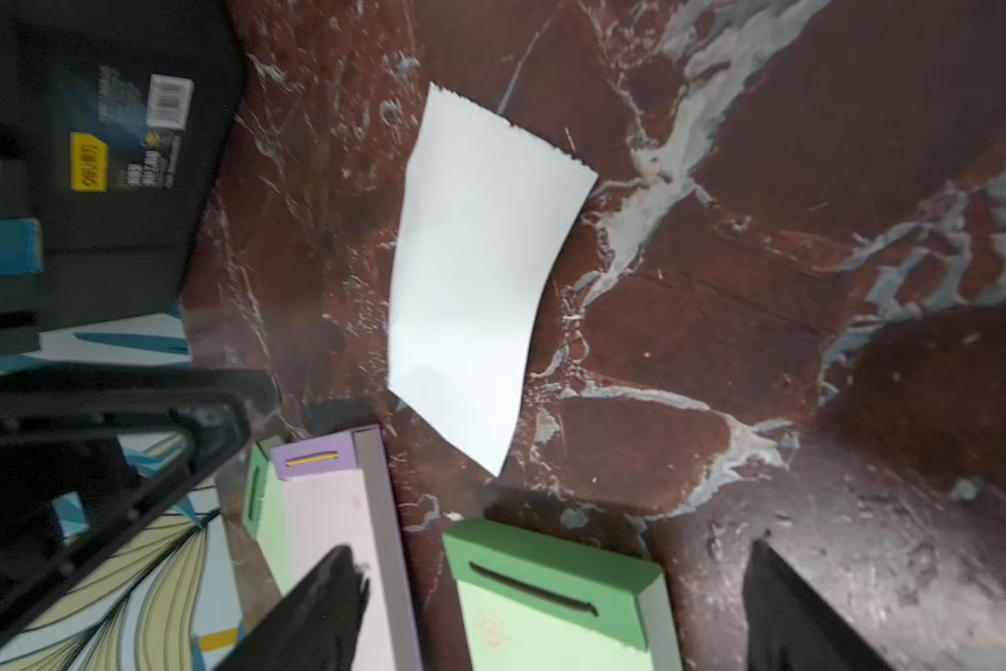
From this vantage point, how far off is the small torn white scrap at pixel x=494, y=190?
It's 175 mm away.
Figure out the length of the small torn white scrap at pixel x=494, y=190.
I make the small torn white scrap at pixel x=494, y=190 about 125 mm.
